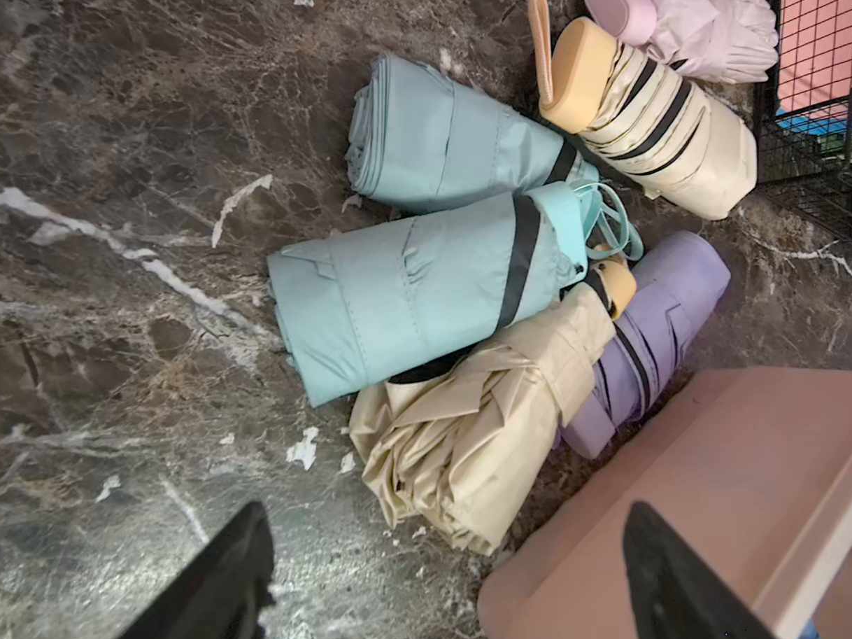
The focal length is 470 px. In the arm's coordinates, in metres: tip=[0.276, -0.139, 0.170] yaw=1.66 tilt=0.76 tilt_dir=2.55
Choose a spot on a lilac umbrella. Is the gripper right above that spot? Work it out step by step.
Lilac umbrella: pixel (679, 274)
Spot straight below the gripper: (282, 400)
Error right in the picture: about 0.242 m
Error up in the picture: about 0.061 m
Picture right, in the arm's axes = (cos(yaw), sin(yaw)) = (cos(1.66), sin(1.66)) = (-0.089, 0.996)
Picture up, in the arm's axes = (-sin(yaw), cos(yaw)) = (-0.996, -0.089)
Move = error right * picture right + error up * picture up = 0.242 * (-0.089, 0.996) + 0.061 * (-0.996, -0.089) = (-0.082, 0.236) m
New position = tip + move = (0.276, -0.139) + (-0.082, 0.236) = (0.194, 0.097) m
Length of the move = sqrt((-0.082)^2 + 0.236^2) = 0.250 m
Lined up (within 0.02 m)? 0.250 >= 0.02, so no
